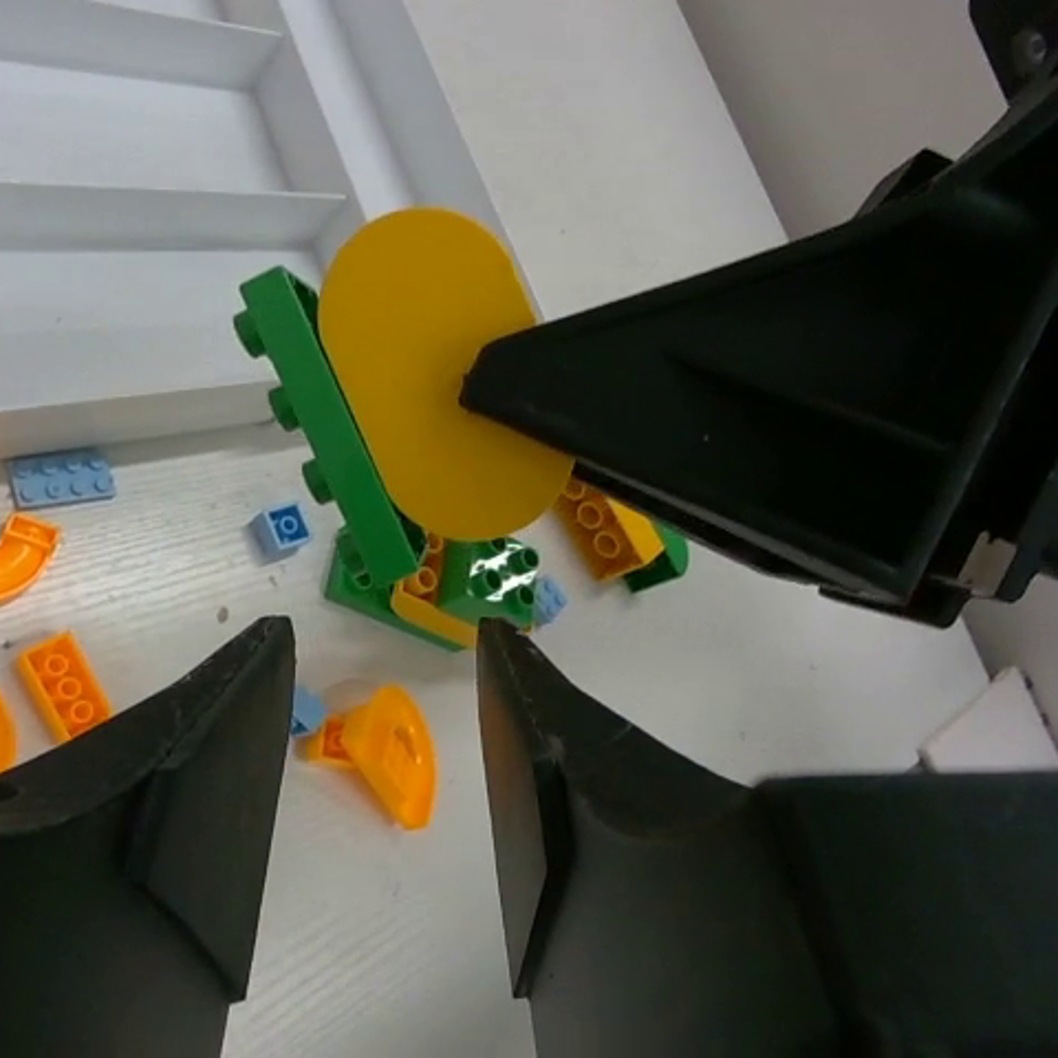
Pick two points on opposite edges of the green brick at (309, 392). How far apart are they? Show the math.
Physical size ~ 6.2 cm
Opposite edges: (260, 276), (391, 582)
Size in pixels = sqrt((391 - 260)**2 + (582 - 276)**2) = 333 px
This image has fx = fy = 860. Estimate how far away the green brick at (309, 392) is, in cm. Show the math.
Depth = focal length * physical size / size in pixels = 860 * 6.2 / 333 = 16.0 cm
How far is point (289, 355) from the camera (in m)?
0.160
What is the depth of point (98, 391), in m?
0.298
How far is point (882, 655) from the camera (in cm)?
55.7
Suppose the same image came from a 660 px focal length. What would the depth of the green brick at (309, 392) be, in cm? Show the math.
Depth = focal length * physical size / size in pixels = 660 * 6.2 / 333 = 12.3 cm
